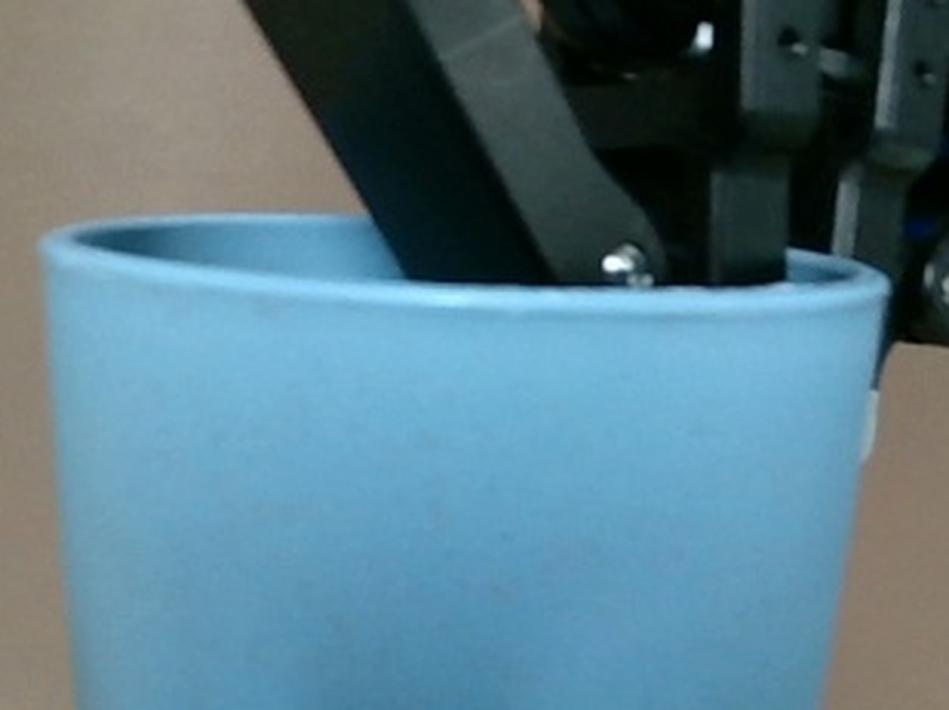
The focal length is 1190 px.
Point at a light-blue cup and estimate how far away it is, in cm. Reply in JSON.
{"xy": [453, 579], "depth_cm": 10.8}
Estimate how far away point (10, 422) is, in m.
0.56
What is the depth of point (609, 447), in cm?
10.6
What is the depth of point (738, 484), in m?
0.11
